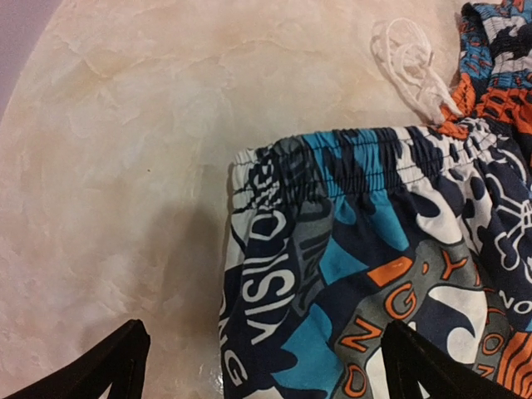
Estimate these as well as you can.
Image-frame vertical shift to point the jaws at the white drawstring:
up
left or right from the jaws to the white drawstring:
right
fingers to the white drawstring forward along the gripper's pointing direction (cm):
12.2
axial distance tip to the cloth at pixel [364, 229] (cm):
3.7
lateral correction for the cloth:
right
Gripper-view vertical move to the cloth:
up
